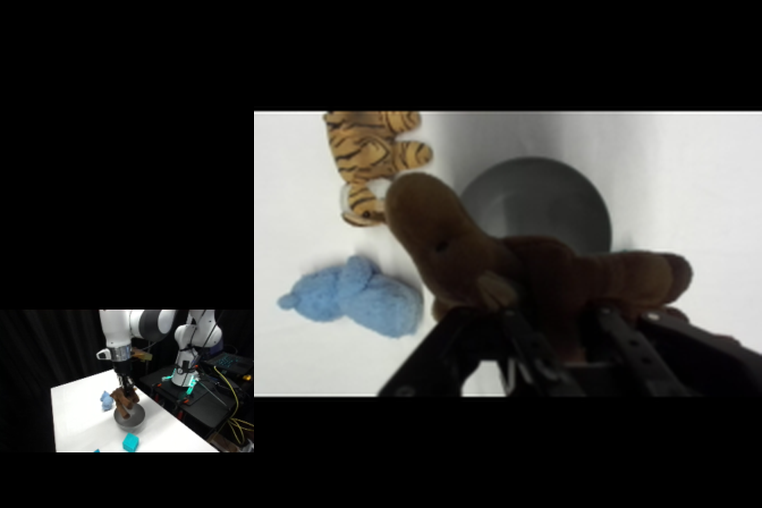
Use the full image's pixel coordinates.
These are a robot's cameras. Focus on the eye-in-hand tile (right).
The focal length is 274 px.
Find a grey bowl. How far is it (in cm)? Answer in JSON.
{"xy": [551, 205], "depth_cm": 33.0}
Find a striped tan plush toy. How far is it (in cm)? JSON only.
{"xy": [372, 153], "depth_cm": 26.6}
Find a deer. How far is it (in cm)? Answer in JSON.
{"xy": [516, 272], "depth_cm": 13.8}
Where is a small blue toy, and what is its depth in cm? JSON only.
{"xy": [362, 300], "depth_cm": 29.4}
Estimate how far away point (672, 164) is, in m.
0.339
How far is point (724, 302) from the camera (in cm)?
38.7
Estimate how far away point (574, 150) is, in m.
0.328
